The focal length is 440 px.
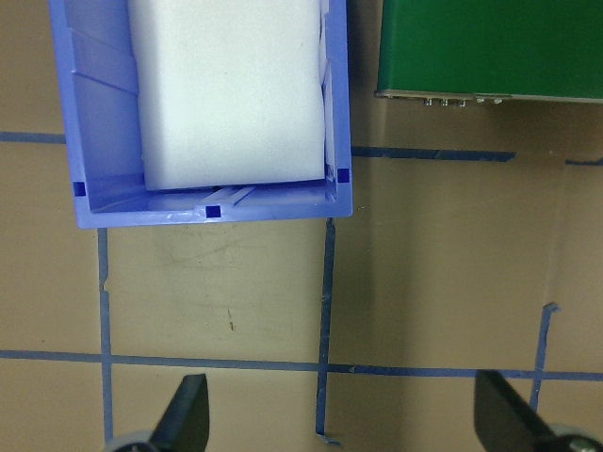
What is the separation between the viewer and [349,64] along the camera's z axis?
0.431 metres

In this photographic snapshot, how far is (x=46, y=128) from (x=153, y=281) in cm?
19.0

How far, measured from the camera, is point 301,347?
48.4 cm

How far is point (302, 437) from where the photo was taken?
50.3cm

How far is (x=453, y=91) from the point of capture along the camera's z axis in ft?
1.204

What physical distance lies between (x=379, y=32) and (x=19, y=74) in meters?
0.362

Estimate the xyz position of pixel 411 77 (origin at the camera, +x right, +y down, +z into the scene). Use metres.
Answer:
(0.089, -0.125, 0.366)

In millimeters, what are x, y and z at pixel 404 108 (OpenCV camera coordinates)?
(100, -118, 437)

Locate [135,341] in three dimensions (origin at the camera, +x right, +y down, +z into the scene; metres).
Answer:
(-0.189, 0.128, 0.485)

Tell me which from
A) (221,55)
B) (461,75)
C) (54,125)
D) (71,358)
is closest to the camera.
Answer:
(461,75)

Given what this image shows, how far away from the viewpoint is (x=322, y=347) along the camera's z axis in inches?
19.03

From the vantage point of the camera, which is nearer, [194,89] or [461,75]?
[461,75]

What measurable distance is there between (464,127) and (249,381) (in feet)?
1.178

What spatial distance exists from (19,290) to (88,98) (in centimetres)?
27.3

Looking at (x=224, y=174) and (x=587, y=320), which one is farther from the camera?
(x=587, y=320)

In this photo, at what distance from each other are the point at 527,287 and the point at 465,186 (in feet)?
0.428

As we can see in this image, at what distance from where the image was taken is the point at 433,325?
1.566 ft

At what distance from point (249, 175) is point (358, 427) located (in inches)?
12.35

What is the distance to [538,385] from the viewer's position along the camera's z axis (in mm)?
488

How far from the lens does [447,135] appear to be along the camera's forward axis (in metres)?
0.442

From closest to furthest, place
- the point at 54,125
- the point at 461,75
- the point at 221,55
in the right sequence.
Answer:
the point at 461,75 < the point at 221,55 < the point at 54,125

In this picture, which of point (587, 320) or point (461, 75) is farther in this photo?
point (587, 320)

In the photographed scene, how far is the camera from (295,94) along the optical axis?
0.403 meters
